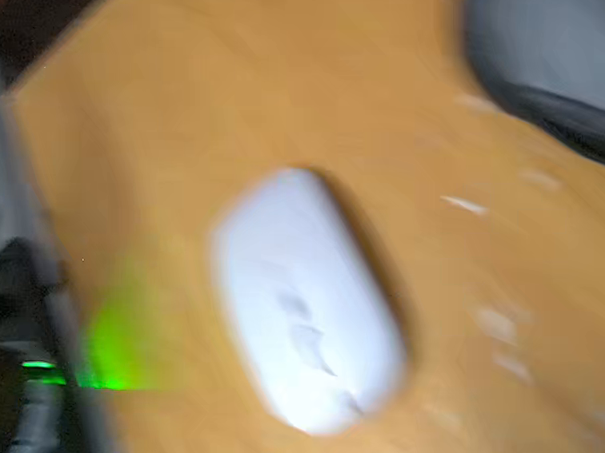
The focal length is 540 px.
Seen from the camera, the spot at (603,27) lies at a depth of 20.0 cm.
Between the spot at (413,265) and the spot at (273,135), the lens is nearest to the spot at (413,265).
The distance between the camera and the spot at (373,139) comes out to 25.4 cm.
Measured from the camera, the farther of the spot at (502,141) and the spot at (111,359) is the spot at (111,359).
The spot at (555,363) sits 18.2 cm from the camera.
